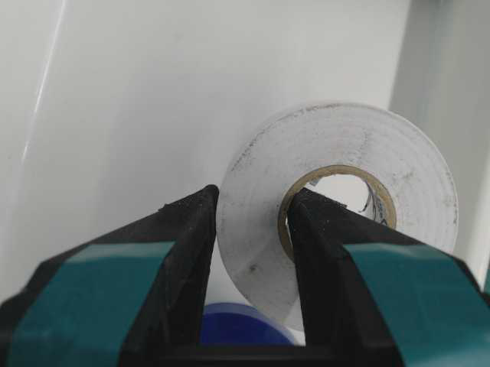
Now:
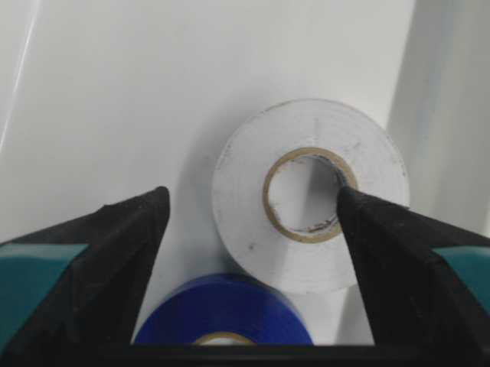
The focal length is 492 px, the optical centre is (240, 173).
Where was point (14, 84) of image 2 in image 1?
[28, 126]
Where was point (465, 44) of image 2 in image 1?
[446, 88]
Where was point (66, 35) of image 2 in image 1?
[77, 80]
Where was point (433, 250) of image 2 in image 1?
on the gripper
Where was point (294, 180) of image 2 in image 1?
hidden
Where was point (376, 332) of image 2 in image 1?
on the gripper
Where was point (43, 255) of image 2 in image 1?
on the gripper
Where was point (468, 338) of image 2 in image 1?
on the gripper
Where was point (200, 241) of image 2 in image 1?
hidden
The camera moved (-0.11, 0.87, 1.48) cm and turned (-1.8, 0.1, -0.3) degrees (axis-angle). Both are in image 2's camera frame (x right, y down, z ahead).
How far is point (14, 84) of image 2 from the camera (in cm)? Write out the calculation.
In image 1: (28, 126)
Lens distortion: small
Corrected for the turn = (28, 126) rotated by (1.8, -0.1, 0.3) degrees = (27, 109)
Disparity in y = 109 - 84 = 25 px
Pixels from centre = 109 - 173 = -64 px
Depth = (focal length * move down - pixels from centre * move ahead) / disparity = (492 * 0.87 - (-64) * 1.48) / 25 = (428.04 - (-94.72)) / 25 = 522.76 / 25 = 20.9 cm
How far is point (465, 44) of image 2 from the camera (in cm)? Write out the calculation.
In image 1: (446, 88)
Lens distortion: small
Corrected for the turn = (446, 88) rotated by (1.8, -0.1, 0.3) degrees = (447, 73)
Disparity in y = 73 - 44 = 29 px
Pixels from centre = 73 - 173 = -100 px
Depth = (focal length * move down - pixels from centre * move ahead) / disparity = (492 * 0.87 - (-100) * 1.48) / 29 = (428.04 - (-148)) / 29 = 576.04 / 29 = 19.9 cm
